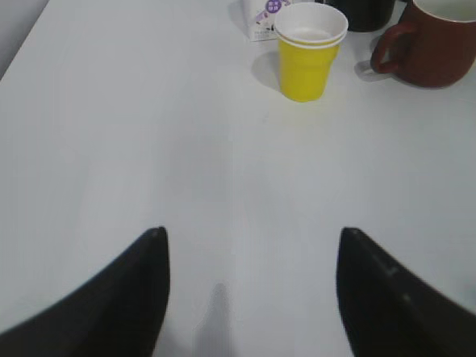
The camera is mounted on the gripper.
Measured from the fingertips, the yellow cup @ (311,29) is 0.35 meters away.
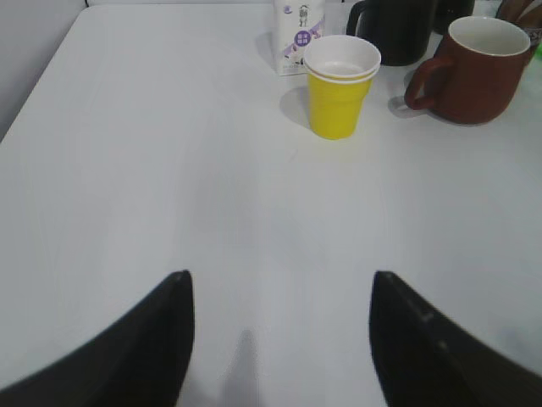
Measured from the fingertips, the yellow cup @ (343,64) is 0.35 meters away.
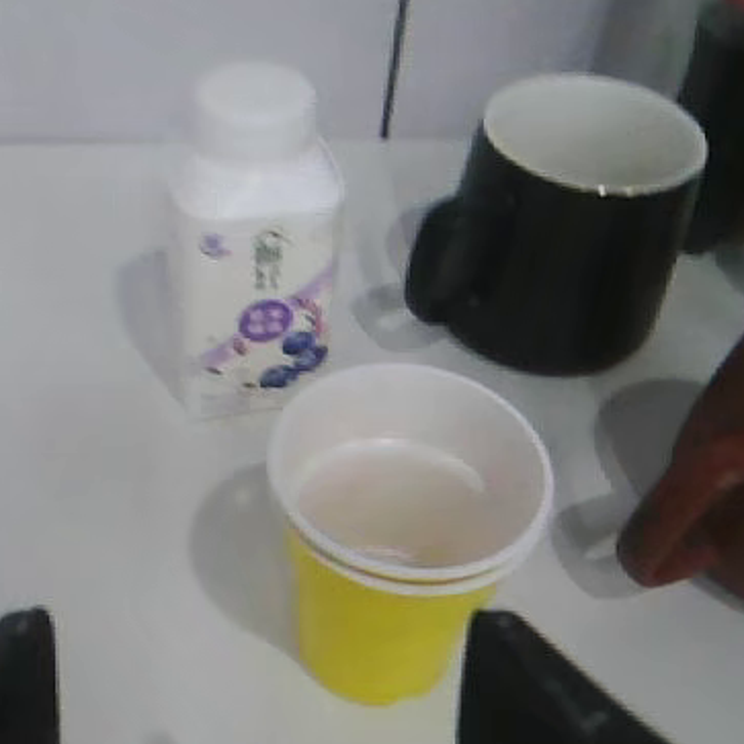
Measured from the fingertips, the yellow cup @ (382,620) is 0.14 meters away.
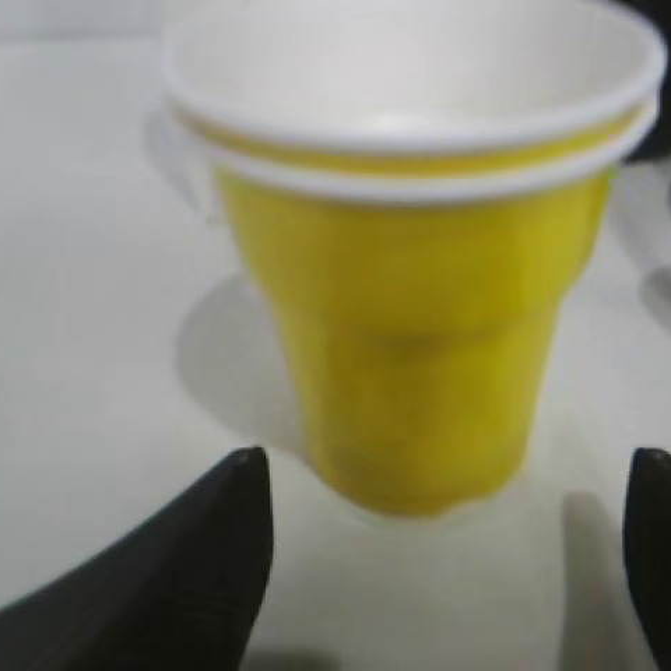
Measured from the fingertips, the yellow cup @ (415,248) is 0.06 meters away.
